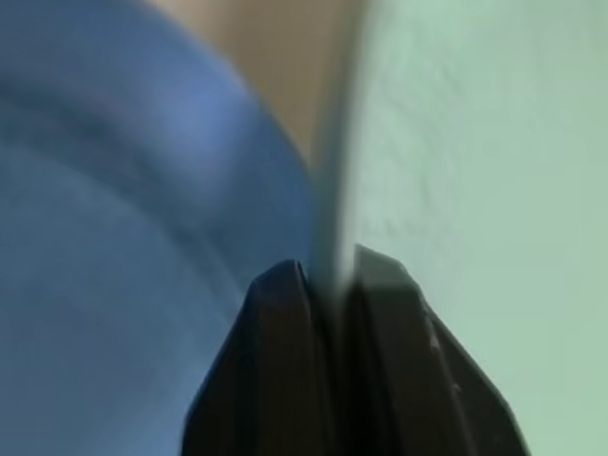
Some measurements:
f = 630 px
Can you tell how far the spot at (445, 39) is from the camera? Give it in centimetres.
11.0
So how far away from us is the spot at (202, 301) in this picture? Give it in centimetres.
12.2
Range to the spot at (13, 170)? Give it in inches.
4.1
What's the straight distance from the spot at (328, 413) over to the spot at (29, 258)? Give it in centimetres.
6.8
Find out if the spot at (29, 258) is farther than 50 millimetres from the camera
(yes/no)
yes
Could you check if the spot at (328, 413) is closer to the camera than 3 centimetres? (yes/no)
no
